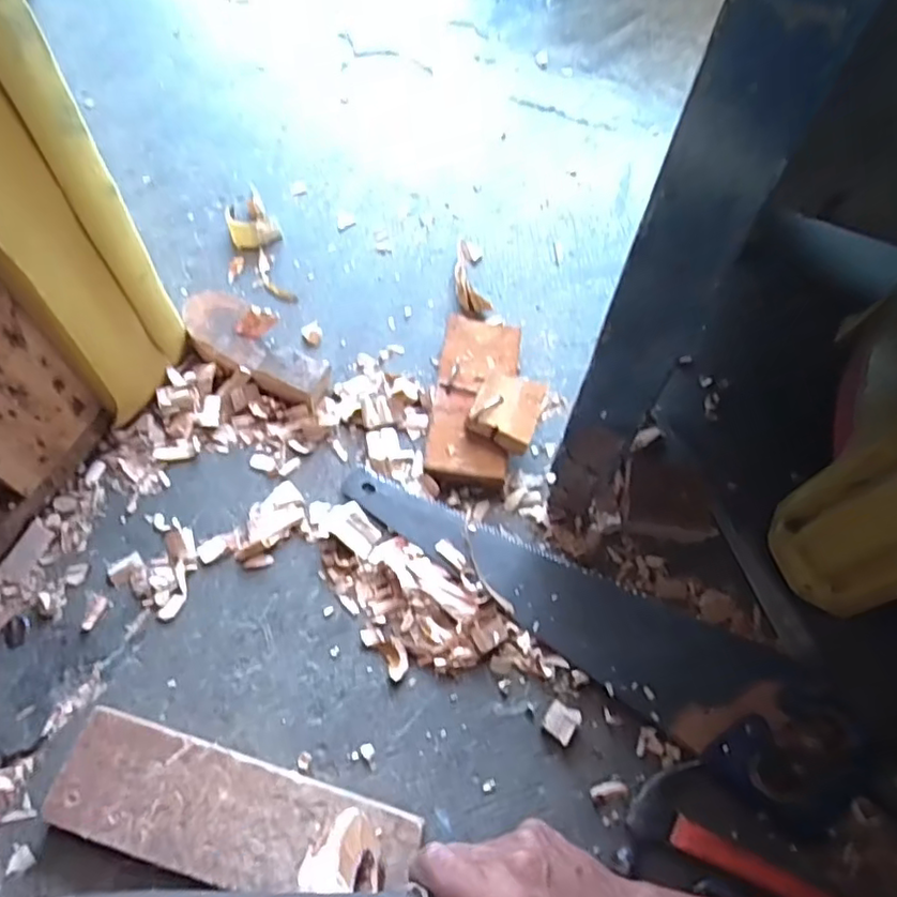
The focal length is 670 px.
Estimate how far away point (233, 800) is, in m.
0.498
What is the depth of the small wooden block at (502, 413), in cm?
64.1
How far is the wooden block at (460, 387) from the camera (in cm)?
67.9
